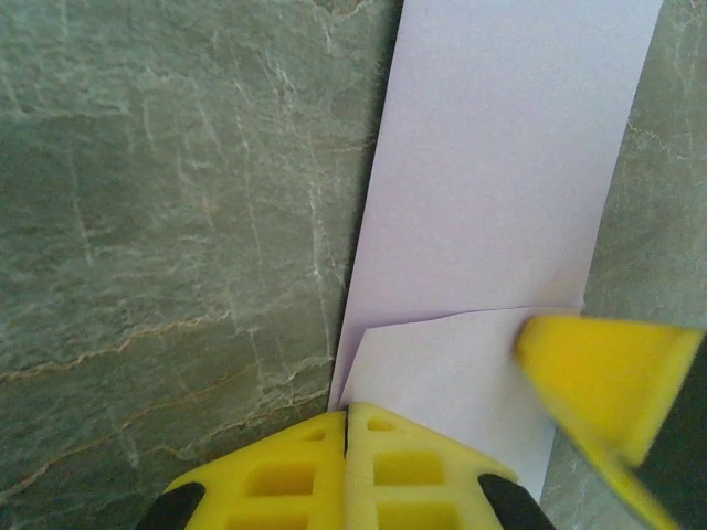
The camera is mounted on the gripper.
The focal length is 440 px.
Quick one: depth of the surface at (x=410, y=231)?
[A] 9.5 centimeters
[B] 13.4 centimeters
A
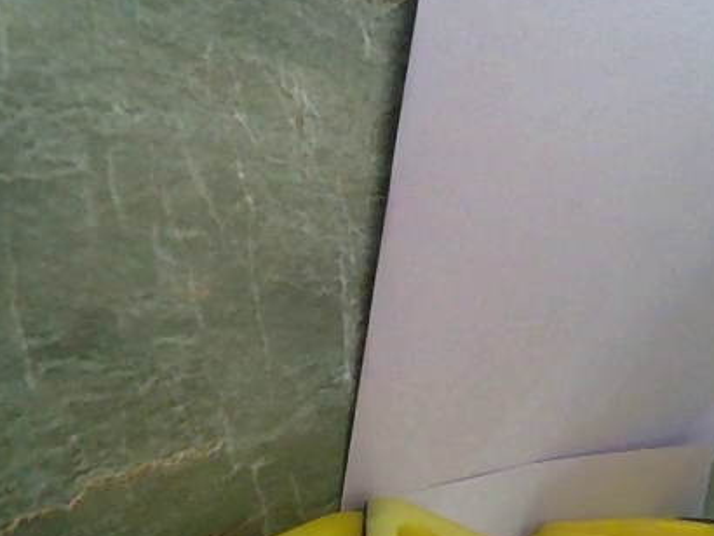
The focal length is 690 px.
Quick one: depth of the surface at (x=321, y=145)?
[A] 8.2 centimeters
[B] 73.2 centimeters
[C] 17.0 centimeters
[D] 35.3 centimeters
A
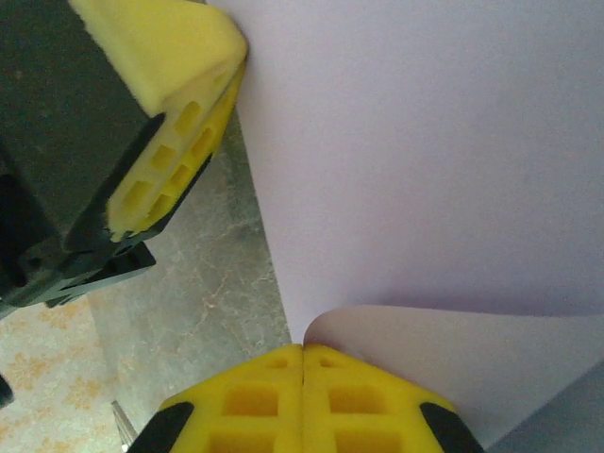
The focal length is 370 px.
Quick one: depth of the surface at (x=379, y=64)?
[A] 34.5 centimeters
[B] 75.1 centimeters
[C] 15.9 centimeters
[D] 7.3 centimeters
D
